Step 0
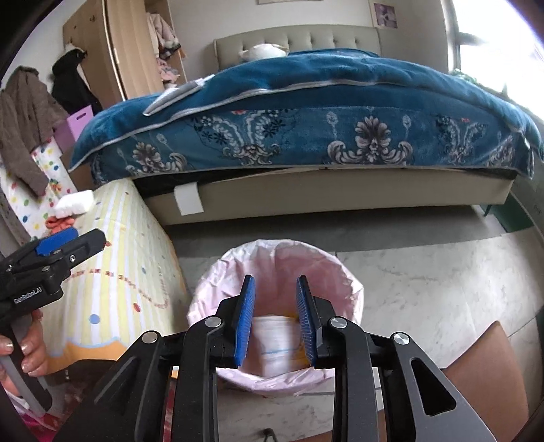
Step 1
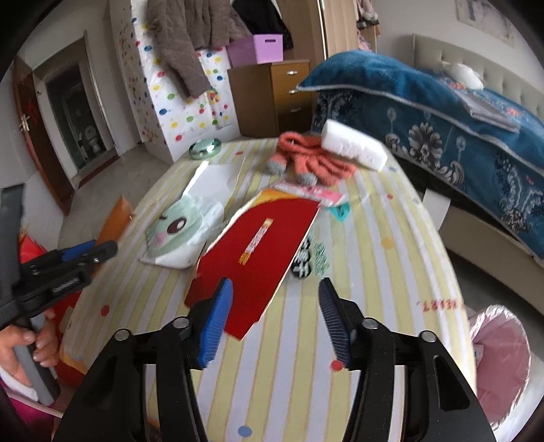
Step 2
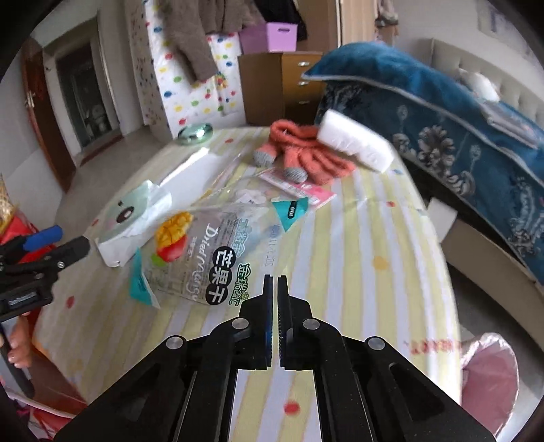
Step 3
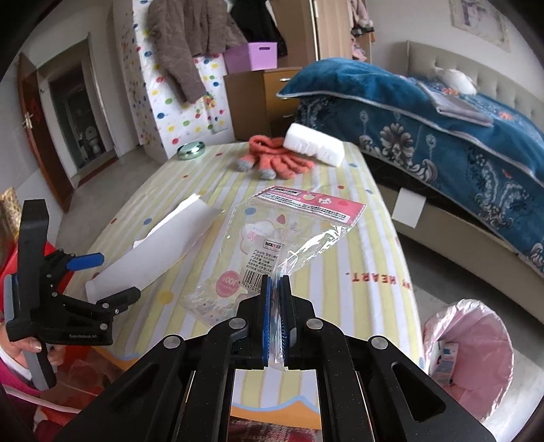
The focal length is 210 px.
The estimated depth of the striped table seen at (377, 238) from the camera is 0.22 m.
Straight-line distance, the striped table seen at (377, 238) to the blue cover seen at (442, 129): 0.33 m.
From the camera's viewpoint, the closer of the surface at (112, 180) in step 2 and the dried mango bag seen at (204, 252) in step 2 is the dried mango bag seen at (204, 252) in step 2.
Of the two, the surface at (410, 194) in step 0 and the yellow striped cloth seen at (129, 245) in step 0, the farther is the surface at (410, 194) in step 0.
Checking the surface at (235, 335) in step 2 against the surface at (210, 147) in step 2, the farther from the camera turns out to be the surface at (210, 147) in step 2.
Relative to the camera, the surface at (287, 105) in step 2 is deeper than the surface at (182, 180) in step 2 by 0.93 m.
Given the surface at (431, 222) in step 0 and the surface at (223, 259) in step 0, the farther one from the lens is the surface at (431, 222) in step 0.
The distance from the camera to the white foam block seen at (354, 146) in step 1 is 0.27 m.
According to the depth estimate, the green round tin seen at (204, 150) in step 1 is 0.38 m from the camera.
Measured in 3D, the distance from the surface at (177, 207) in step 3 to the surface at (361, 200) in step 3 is 0.26 m.
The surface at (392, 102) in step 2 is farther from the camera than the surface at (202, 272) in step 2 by 0.19 m.
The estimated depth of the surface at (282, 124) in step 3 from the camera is 1.39 m.
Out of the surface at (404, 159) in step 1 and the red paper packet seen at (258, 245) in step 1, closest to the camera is the red paper packet seen at (258, 245) in step 1.
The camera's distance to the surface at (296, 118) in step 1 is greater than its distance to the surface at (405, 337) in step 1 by 1.29 m.
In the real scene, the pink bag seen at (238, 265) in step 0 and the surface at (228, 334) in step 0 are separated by 0.32 m, point to point.
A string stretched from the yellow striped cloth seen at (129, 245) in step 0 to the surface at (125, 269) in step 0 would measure 0.08 m.
